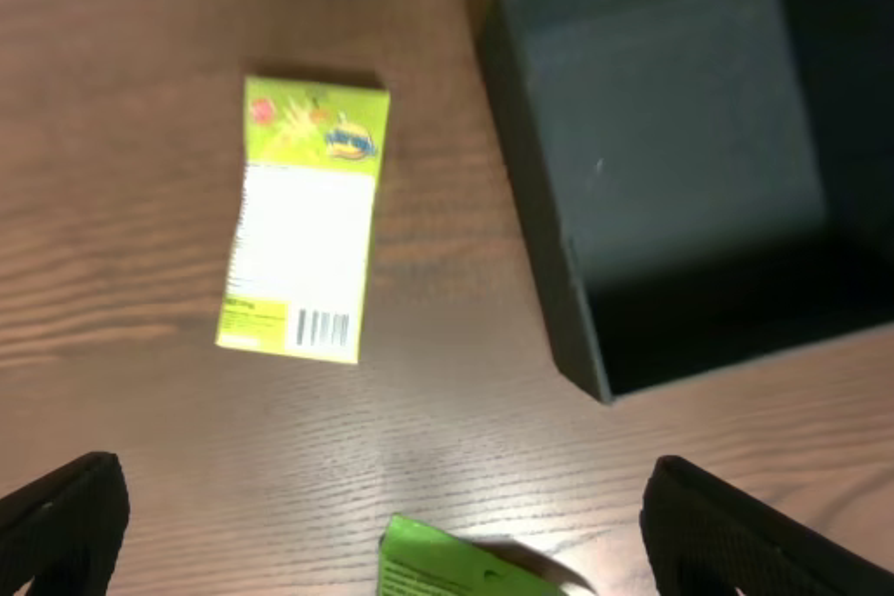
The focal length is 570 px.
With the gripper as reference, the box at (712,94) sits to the right.
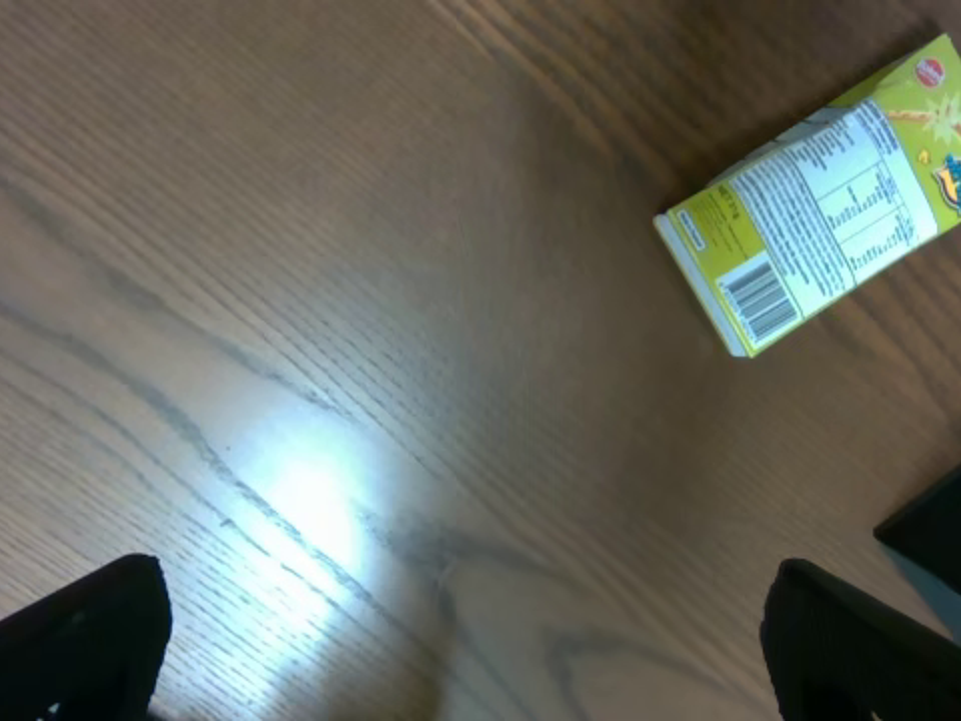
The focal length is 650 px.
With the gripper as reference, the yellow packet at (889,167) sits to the right.
